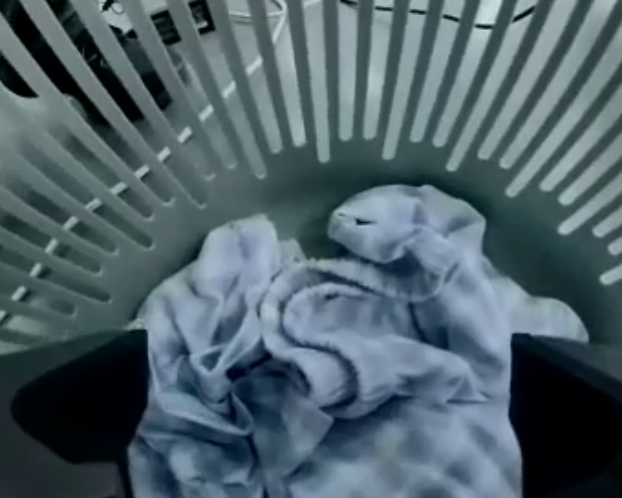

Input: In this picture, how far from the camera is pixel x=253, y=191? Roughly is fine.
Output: roughly 160 millimetres
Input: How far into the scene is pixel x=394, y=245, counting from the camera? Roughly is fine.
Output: roughly 144 millimetres
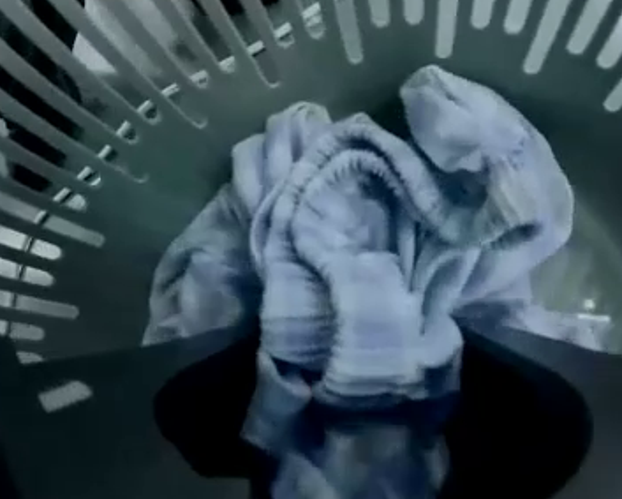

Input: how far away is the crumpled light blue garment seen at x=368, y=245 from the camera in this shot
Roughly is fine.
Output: roughly 98 millimetres
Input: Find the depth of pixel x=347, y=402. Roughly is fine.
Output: roughly 88 millimetres
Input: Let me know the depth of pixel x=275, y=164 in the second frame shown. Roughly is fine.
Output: roughly 107 millimetres
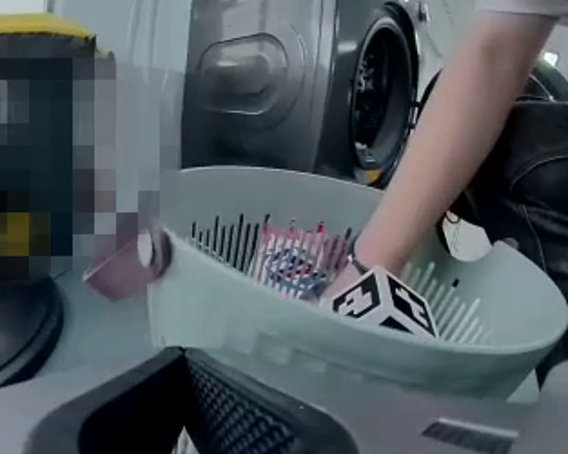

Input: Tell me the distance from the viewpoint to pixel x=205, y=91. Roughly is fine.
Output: roughly 661 millimetres
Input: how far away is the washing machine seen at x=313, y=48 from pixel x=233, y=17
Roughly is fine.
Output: roughly 252 millimetres
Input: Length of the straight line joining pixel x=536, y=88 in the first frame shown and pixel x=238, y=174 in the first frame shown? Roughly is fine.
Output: roughly 155 millimetres
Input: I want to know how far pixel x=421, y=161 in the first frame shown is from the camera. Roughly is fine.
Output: roughly 156 millimetres
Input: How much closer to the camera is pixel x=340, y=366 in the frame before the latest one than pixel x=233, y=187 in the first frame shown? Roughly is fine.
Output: 66 millimetres
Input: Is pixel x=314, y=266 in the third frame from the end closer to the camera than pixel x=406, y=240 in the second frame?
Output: no
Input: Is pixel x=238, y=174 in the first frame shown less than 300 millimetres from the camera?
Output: yes
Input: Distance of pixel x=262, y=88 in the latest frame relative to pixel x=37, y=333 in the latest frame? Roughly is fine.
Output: roughly 622 millimetres
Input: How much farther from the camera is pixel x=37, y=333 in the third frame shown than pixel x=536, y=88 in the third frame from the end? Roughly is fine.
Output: 198 millimetres
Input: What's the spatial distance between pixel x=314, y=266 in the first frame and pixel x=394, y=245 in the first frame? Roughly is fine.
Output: roughly 44 millimetres
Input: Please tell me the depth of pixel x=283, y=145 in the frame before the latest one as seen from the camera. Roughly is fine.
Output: roughly 108 millimetres
